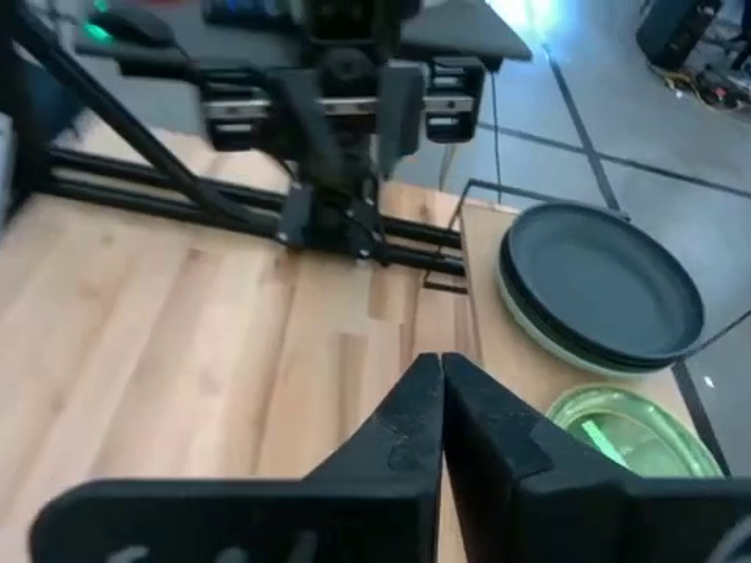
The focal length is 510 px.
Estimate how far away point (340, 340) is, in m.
0.594
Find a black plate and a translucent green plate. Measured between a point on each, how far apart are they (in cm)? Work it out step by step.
Black plate: pixel (614, 290), depth ≈ 49.9 cm
Translucent green plate: pixel (617, 423), depth ≈ 42.0 cm
Offset across the image ≈ 11.4 cm
Depth offset = 49.9 − 42.0 = 7.9 cm
Total distance = √(offset across the image² + depth offset²) = √(11.4² + 7.9²) = 13.9 cm
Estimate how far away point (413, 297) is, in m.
0.669
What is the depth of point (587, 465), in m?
0.061
